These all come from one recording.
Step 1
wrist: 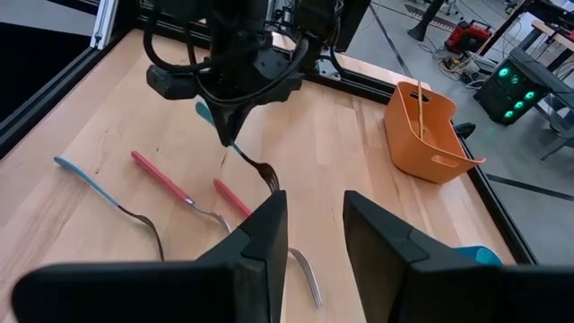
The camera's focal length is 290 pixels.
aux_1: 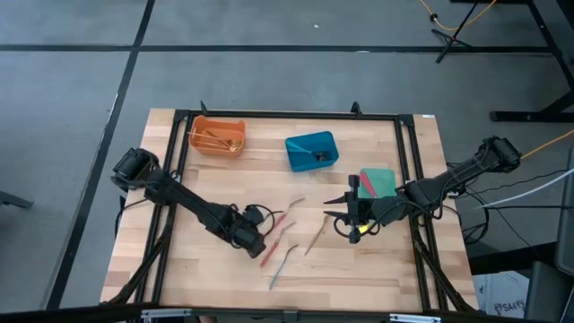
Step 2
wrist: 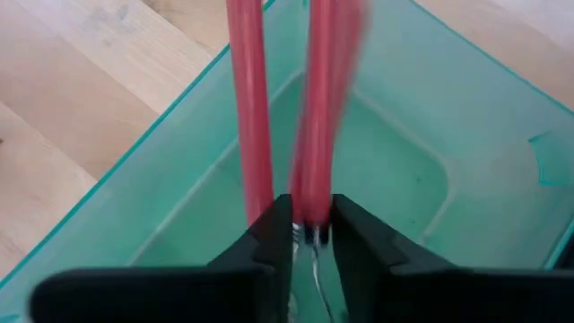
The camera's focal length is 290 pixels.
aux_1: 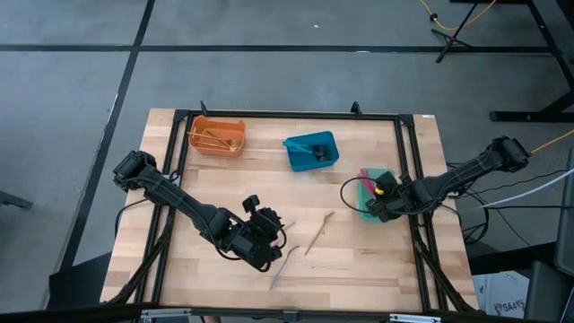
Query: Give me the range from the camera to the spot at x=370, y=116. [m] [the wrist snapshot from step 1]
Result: 0.62
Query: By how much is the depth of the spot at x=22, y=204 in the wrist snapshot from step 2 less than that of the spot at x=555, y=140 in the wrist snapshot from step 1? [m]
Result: 2.75
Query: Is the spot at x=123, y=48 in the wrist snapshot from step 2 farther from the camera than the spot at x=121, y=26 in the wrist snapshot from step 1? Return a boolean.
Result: False
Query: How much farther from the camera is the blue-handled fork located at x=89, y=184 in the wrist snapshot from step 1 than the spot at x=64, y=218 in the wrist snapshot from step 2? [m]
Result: 0.18
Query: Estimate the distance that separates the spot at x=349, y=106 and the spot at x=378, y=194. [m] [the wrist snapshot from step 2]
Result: 0.05
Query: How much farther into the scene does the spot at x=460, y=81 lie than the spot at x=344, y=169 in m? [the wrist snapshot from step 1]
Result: 3.08
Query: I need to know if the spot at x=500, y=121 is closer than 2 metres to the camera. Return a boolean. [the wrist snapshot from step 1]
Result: False
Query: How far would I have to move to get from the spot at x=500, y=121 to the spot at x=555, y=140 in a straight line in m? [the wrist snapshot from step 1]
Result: 0.50
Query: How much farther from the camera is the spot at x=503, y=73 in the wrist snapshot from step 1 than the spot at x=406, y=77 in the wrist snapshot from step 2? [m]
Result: 2.91
